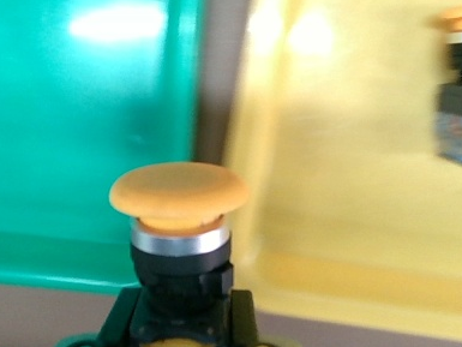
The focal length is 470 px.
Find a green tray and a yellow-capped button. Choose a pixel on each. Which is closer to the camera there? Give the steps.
Green tray: at (17, 0), depth ≈ 24.6 cm
Yellow-capped button: at (183, 198), depth ≈ 12.8 cm
Comparison: 12.8 < 24.6
Answer: yellow-capped button
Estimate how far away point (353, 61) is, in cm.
25.1
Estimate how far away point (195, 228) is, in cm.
12.9
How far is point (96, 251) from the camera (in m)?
0.263
